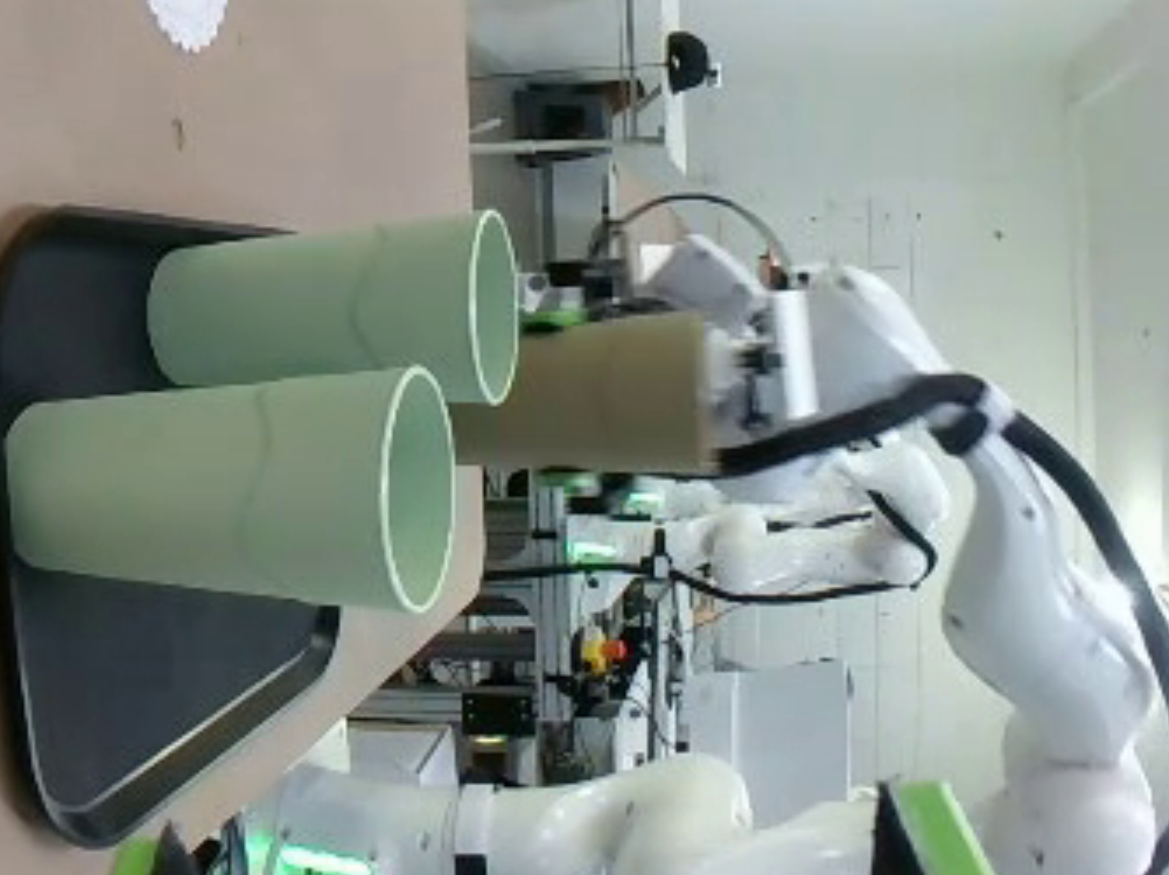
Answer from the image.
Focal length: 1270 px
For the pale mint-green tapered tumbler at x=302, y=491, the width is 7.0 centimetres.
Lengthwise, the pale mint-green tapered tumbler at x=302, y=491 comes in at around 16.9 centimetres.
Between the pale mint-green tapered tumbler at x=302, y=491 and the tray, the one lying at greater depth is the tray.
